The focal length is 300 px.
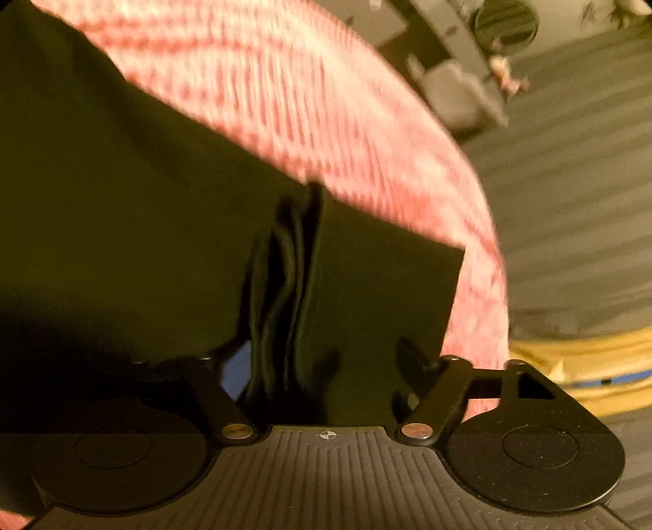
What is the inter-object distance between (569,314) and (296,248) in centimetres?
134.1

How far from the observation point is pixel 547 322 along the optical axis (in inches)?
41.14

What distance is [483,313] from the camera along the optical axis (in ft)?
1.578

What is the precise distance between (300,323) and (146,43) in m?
0.207

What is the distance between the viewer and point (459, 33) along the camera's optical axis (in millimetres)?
997

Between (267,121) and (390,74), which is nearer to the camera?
(267,121)

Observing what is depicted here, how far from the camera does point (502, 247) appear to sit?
1263 mm

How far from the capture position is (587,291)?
93.4 centimetres

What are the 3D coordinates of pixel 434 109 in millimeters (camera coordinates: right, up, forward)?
(523, 762, 1263)

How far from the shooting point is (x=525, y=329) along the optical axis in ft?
3.640

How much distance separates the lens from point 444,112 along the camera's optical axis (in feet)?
4.103

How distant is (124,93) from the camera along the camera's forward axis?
110 mm

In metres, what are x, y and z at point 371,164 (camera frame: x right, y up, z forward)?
(0.046, 0.103, 0.293)

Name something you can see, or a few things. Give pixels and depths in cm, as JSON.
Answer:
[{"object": "grey striped floor", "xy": [579, 196], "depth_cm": 101.3}, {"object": "dark pants", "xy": [143, 228], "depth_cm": 12.4}, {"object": "pink textured bedspread", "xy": [310, 106], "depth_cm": 24.3}, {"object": "fabric", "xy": [285, 294], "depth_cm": 15.9}]

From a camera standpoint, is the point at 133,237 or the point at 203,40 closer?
the point at 133,237

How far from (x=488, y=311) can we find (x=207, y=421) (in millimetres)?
557

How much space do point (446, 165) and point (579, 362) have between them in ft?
3.907

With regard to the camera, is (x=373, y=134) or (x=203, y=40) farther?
(x=373, y=134)
